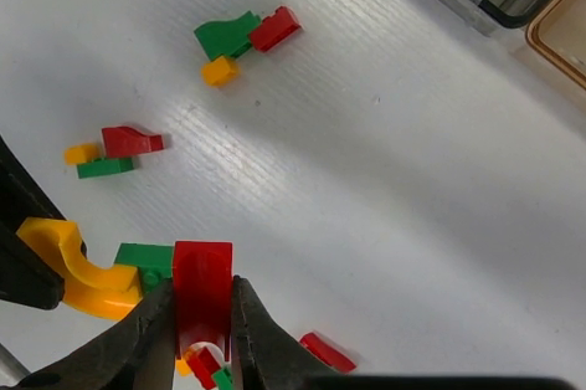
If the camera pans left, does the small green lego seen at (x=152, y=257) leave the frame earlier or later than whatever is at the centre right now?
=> Later.
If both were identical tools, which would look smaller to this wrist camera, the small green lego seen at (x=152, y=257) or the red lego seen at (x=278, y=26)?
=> The red lego.
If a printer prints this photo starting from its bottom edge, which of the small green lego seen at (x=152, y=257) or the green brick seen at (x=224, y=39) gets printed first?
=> The small green lego.
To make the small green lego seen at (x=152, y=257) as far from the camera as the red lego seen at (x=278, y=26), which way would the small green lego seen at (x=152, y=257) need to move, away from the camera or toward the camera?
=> Away from the camera.
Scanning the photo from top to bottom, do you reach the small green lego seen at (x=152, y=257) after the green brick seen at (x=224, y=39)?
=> Yes.
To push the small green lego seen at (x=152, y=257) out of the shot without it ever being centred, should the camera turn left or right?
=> Right.
